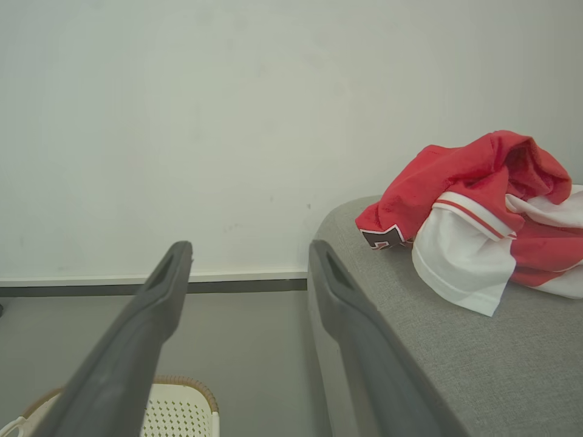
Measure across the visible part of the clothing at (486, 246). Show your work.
Physical span ≈ 16.7 cm
Opposite edges: (450, 301), (548, 154)
Span in pixels = √((548 - 450)² + (301 - 154)²) = 177 px
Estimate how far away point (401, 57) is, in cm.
53.3
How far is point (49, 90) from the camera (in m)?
0.585
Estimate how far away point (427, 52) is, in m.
0.526
